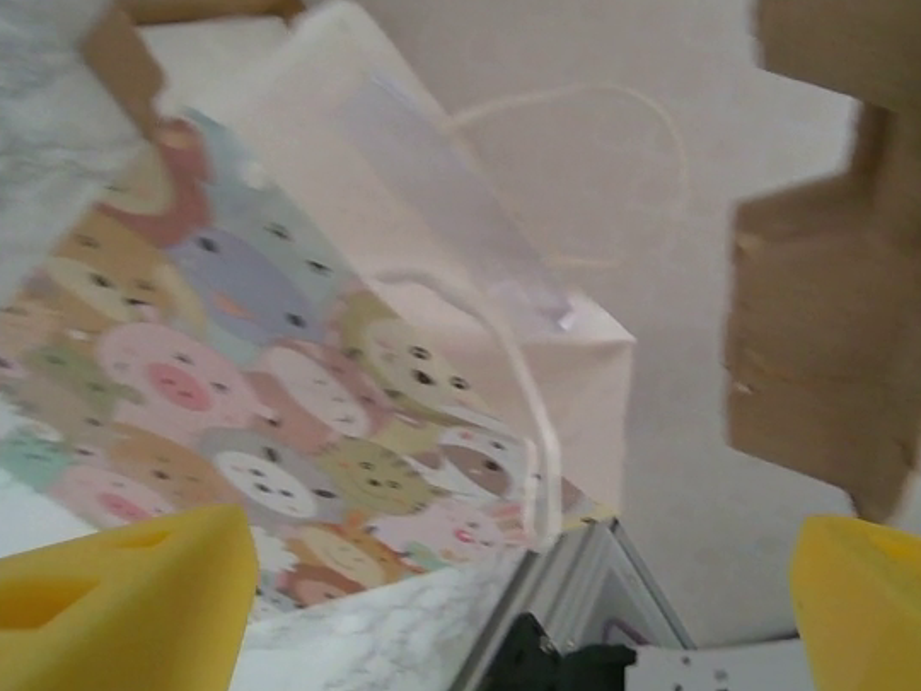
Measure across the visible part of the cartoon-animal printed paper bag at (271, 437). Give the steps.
True size ≈ 20.2 cm
Edges: (56, 247), (423, 571)
Size in the image = √((423 - 56)² + (571 - 247)²) = 490 px
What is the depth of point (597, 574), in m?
0.723
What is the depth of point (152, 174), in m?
0.193
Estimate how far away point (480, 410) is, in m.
0.233
